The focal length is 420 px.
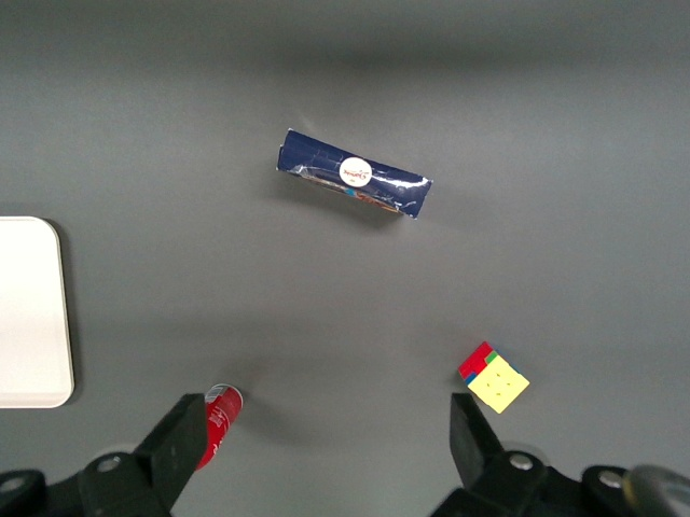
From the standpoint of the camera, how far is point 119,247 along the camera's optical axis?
555mm

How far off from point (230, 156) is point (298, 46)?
0.163 m

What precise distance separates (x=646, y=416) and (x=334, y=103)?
612 mm

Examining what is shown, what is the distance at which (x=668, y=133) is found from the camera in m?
0.533

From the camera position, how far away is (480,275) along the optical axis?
0.558 m

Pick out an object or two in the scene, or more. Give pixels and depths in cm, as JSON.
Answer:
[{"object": "bottle", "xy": [220, 418], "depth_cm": 51.2}, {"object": "tray", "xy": [31, 311], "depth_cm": 56.5}]

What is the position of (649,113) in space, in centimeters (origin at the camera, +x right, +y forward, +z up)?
(38.6, 53.0, 18.8)

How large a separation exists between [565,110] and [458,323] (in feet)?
1.017

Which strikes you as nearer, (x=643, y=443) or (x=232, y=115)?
(x=232, y=115)

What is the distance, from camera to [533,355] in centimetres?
57.2

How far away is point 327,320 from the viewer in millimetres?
567

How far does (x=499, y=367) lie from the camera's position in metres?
0.519

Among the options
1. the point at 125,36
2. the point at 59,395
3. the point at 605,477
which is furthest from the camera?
the point at 59,395

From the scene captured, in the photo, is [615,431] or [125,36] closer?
[125,36]

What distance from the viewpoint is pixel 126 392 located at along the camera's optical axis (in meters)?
0.583

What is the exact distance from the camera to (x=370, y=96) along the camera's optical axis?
1.733ft

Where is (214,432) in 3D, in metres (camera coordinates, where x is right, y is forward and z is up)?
(-0.162, 0.491, -0.207)

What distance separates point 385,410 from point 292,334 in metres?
0.170
